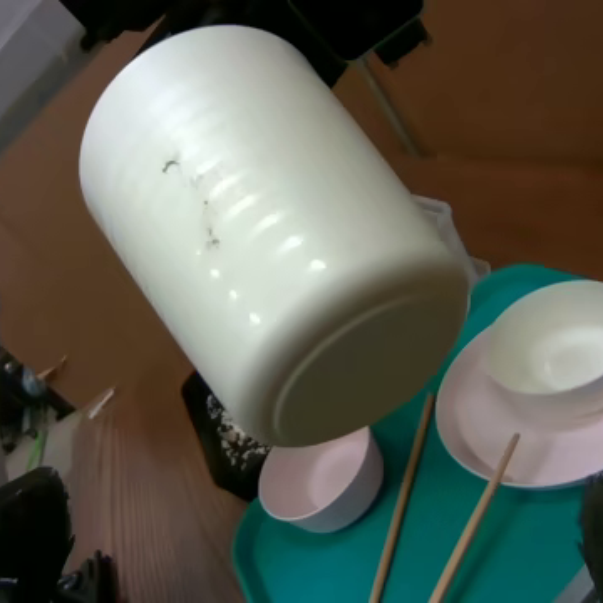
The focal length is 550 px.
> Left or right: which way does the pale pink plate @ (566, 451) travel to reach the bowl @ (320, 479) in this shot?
left
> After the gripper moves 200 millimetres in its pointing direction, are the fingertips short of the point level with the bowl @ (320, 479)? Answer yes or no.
yes
